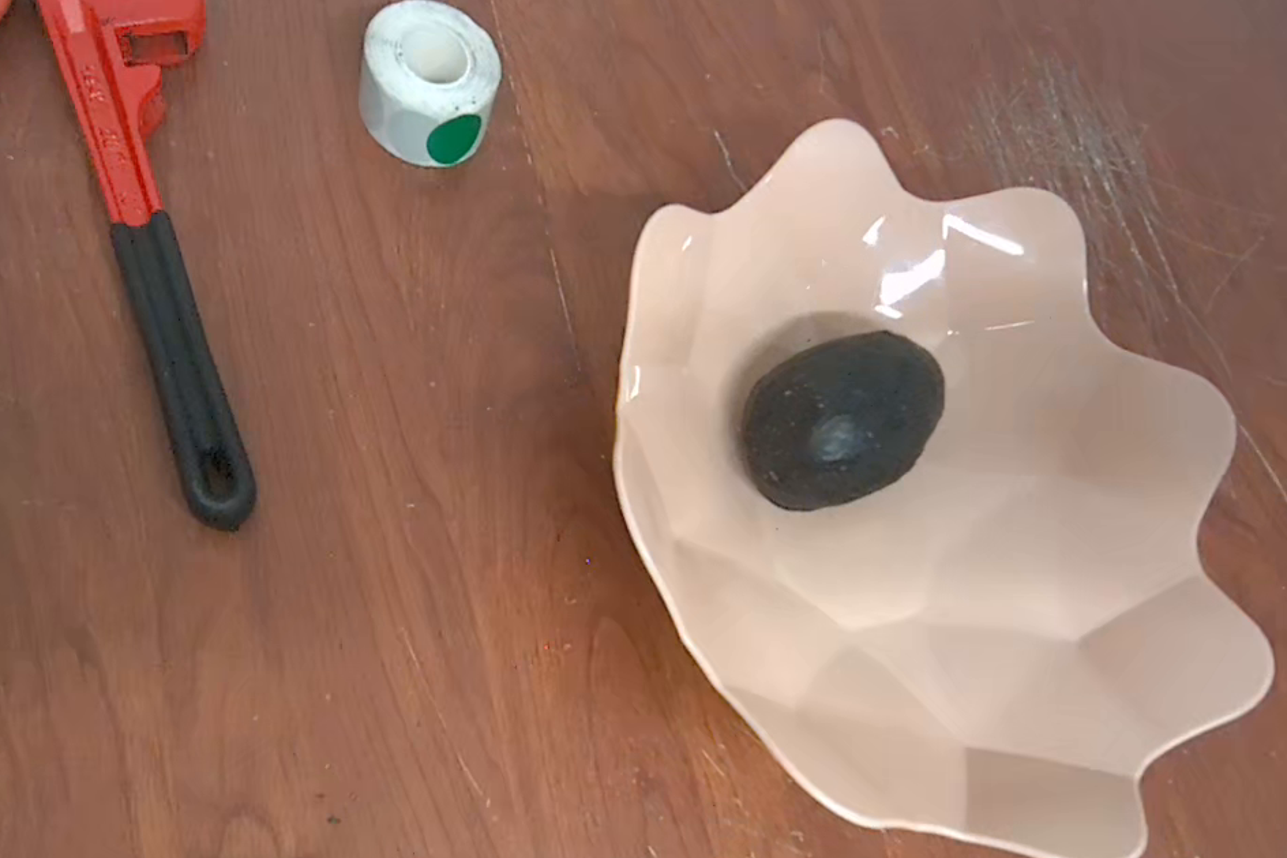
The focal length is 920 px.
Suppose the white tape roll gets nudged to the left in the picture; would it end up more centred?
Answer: No.
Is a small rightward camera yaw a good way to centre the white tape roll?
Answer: No.
